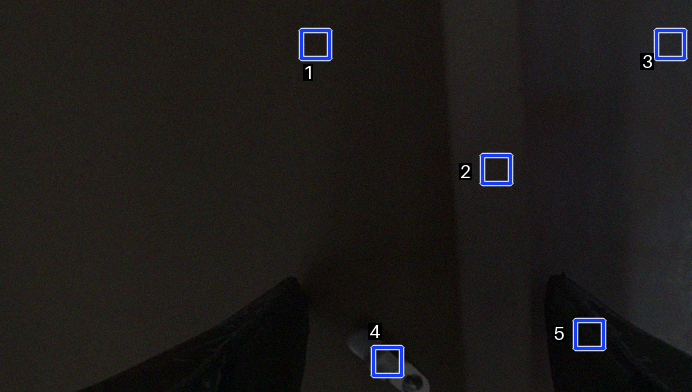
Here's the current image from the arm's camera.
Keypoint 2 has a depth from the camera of 14 cm.
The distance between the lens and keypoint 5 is 10 cm.
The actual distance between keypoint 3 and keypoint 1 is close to 8 cm.
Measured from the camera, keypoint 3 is 13 cm away.
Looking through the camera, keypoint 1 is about 15 cm away.
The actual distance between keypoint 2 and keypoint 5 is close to 5 cm.
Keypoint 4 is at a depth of 16 cm.
